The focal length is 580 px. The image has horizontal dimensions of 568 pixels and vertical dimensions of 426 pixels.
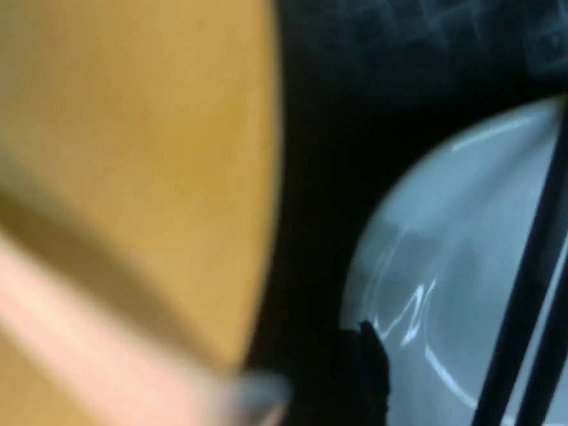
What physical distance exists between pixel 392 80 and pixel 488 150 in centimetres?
3.4

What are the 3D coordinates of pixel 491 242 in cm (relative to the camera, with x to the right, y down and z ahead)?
(5.6, 0.8, 16.0)

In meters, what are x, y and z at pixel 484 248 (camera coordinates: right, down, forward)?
(0.055, 0.010, 0.161)

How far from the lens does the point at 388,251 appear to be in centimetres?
14.8

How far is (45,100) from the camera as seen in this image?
156mm

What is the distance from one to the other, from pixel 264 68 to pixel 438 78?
4.6 centimetres

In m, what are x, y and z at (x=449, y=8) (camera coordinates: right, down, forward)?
(0.042, -0.052, 0.149)

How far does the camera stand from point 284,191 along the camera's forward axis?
164 mm

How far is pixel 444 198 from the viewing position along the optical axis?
145mm

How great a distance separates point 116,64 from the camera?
152mm

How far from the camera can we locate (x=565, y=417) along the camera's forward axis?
17.8 cm

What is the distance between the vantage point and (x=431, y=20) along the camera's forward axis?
15.0 centimetres

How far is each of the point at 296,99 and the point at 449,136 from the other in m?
0.042

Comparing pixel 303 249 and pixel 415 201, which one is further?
pixel 303 249

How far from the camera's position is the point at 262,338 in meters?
0.177

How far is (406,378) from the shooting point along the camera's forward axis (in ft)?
0.563

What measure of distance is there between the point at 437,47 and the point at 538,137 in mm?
36

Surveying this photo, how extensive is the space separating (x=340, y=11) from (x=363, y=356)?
0.092 m

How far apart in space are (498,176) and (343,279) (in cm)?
5.3
